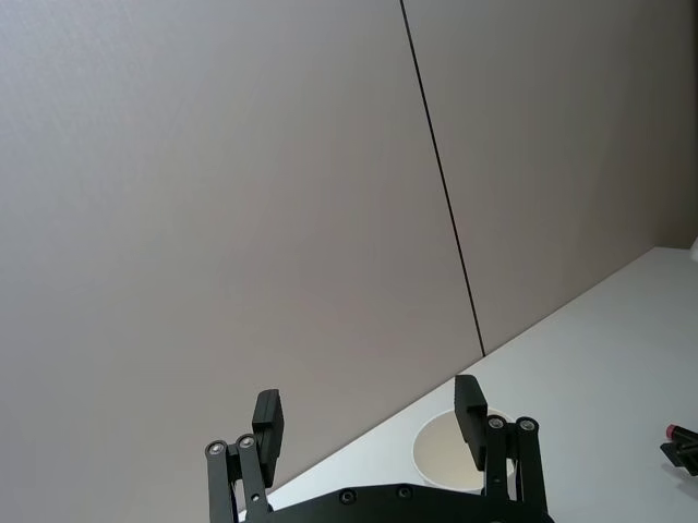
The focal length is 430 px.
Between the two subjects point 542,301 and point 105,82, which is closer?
point 105,82

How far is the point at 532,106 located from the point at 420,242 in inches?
10.76

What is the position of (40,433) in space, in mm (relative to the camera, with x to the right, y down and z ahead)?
(-304, 168, 420)

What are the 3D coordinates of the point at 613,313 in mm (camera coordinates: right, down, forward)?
(412, 77, 660)

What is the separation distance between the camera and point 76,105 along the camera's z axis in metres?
0.389

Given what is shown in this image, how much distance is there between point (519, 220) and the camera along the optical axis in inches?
26.17

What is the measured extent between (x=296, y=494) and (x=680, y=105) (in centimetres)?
92.4

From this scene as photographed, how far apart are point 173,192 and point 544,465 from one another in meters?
0.475

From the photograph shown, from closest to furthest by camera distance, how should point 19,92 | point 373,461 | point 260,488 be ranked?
point 260,488, point 19,92, point 373,461

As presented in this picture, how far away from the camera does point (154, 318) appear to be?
0.452 m

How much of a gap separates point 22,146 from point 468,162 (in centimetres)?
51.2

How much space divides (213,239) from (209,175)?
67 millimetres

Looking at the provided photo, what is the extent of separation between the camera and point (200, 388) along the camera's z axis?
0.488 metres

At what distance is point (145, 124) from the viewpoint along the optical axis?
0.417 metres

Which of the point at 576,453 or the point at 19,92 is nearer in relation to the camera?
the point at 19,92

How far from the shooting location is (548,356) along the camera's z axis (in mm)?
602

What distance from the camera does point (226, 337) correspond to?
49.1 centimetres

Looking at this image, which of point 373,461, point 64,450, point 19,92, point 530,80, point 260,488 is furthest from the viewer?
point 530,80

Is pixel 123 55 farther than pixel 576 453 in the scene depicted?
No

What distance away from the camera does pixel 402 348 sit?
2.000 ft

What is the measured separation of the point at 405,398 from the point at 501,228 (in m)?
0.292

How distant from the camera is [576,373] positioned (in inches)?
21.96

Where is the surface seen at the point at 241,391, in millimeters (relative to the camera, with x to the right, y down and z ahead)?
(-127, 153, 512)
